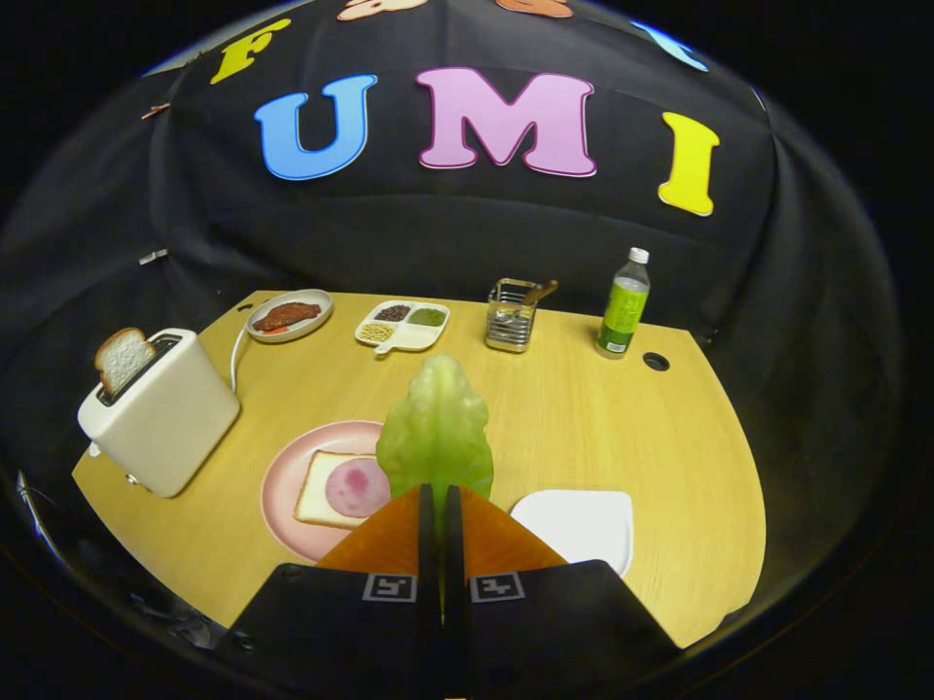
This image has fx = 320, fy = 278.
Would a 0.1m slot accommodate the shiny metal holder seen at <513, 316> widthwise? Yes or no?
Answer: yes
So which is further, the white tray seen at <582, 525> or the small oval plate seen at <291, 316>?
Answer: small oval plate
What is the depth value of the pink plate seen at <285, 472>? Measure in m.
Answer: 0.325
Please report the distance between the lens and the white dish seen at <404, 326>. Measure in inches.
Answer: 23.4
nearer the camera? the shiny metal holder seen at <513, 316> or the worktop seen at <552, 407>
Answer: worktop
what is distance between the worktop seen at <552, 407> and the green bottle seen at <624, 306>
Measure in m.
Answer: 0.222
